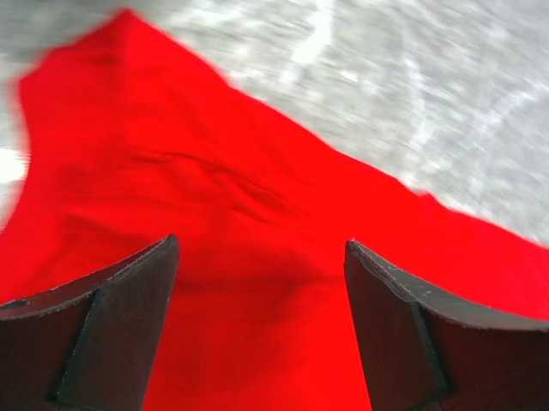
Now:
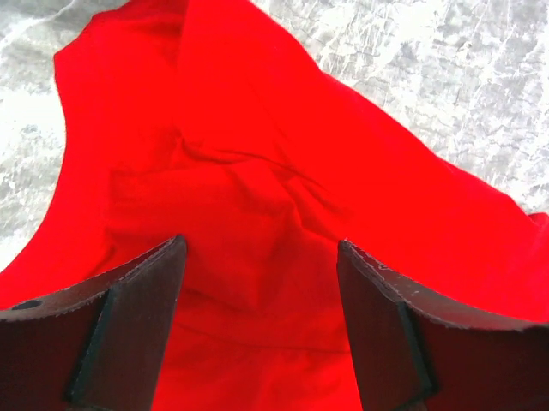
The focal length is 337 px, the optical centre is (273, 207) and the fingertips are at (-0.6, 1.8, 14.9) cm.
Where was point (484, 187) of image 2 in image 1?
[382, 175]
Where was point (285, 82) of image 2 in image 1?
[207, 98]
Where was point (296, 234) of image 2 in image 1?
[231, 219]
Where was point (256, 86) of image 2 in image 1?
[184, 102]
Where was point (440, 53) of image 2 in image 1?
[332, 74]
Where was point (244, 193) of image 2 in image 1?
[183, 187]
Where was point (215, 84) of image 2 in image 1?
[152, 101]
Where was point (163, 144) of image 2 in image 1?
[111, 148]
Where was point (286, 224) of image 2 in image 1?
[222, 212]
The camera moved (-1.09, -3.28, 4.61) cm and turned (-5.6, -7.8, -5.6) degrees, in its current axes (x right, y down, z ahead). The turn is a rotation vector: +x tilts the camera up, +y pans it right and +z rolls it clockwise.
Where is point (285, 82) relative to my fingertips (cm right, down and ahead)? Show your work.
In image 1: (207, 98)
Lens distortion: small
Without the rotation = (207, 98) rotated by (5.6, 7.8, 5.6) degrees = (265, 58)
Shift in y = 58 - 82 = -24 px
Pixels from centre = 58 - 207 = -149 px
Depth = (focal length * move down - pixels from centre * move ahead) / shift = (337 * (-3.28) - (-149) * 4.61) / (-24) = (-1105.36 - (-686.89)) / (-24) = -418.47 / (-24) = 17.4 cm
Right of the camera = (x - centre x) * depth / focal length = (285 - 273) * 17.4 / 337 = 0.6 cm
Down from the camera = (y - centre y) * depth / focal length = (82 - 207) * 17.4 / 337 = -6.5 cm
Offset = (right, down, depth) - fingertips = (0.6, -6.5, 17.4) - (-0.6, 1.8, 14.9) = (1.2, -8.3, 2.5) cm
Between the fingers? no
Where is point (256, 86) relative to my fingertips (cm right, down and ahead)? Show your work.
In image 1: (184, 102)
Lens distortion: small
Without the rotation = (184, 102) rotated by (5.6, 7.8, 5.6) degrees = (242, 62)
Shift in y = 62 - 86 = -24 px
Pixels from centre = 62 - 207 = -145 px
Depth = (focal length * move down - pixels from centre * move ahead) / shift = (337 * (-3.28) - (-145) * 4.61) / (-24) = (-1105.36 - (-668.45)) / (-24) = -436.91 / (-24) = 18.2 cm
Right of the camera = (x - centre x) * depth / focal length = (256 - 273) * 18.2 / 337 = -0.9 cm
Down from the camera = (y - centre y) * depth / focal length = (86 - 207) * 18.2 / 337 = -6.5 cm
Offset = (right, down, depth) - fingertips = (-0.9, -6.5, 18.2) - (-0.6, 1.8, 14.9) = (-0.3, -8.3, 3.3) cm
Between the fingers? no
